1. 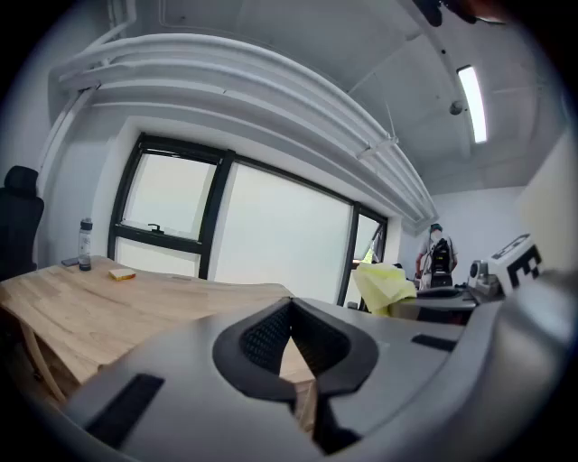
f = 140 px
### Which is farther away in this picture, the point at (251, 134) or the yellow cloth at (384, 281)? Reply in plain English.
The point at (251, 134) is further away.

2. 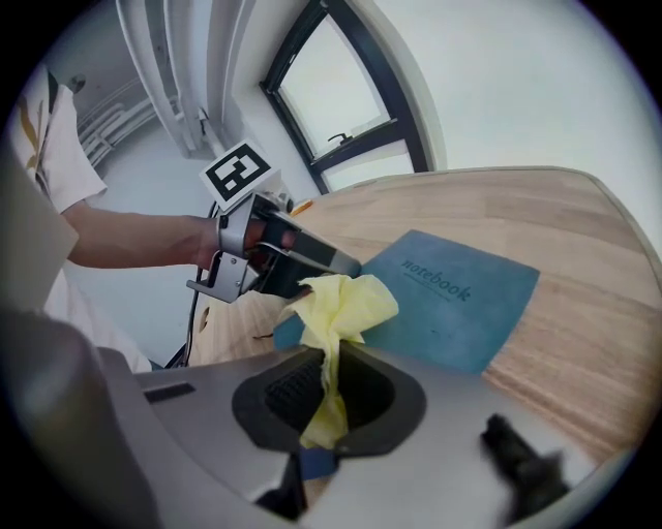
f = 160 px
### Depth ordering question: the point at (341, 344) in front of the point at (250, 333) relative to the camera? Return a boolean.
true

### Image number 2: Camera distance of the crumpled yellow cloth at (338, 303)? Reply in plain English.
I'd say 10.7 centimeters.

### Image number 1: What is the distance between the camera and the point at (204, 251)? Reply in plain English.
The point at (204, 251) sits about 101.0 centimeters away.

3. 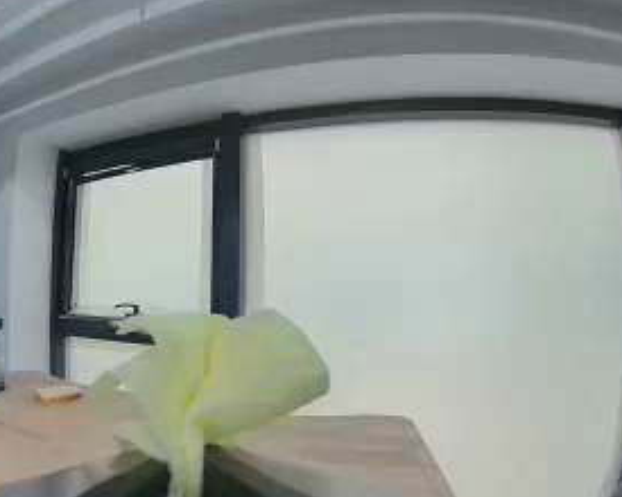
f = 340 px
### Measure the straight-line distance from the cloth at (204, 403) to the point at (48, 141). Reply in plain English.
Somewhere around 176.9 centimeters.

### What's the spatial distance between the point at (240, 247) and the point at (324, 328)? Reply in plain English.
Roughly 44.0 centimeters.

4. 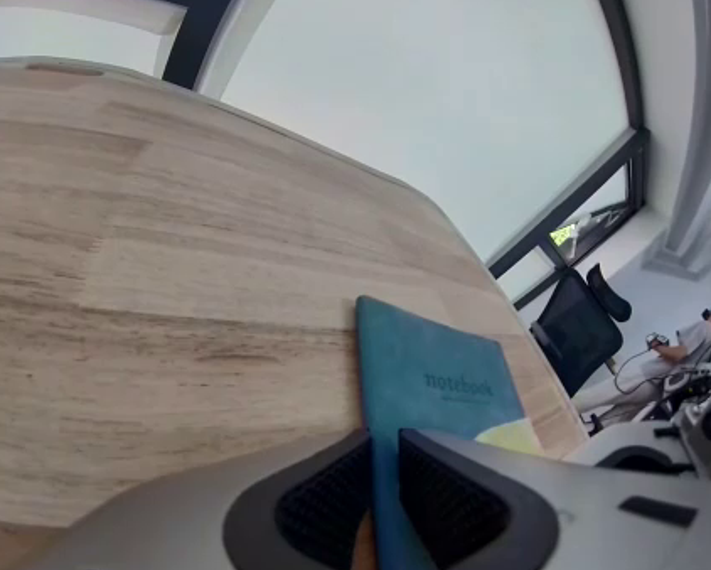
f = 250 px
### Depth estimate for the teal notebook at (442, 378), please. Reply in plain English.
Maybe 14.6 centimeters.

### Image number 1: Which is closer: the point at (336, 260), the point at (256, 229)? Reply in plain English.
The point at (256, 229) is nearer the lens.

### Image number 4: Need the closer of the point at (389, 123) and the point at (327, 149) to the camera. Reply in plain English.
Closer: the point at (327, 149)

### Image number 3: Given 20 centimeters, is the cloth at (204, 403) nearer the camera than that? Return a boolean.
true

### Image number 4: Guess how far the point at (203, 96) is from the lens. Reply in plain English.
The depth is 27.1 centimeters.

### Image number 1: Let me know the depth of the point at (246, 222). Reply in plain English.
It's about 125.0 centimeters away.

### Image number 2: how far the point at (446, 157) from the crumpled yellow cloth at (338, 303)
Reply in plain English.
roughly 88.5 centimeters

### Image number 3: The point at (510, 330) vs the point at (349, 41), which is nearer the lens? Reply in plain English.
The nearer one is the point at (349, 41).

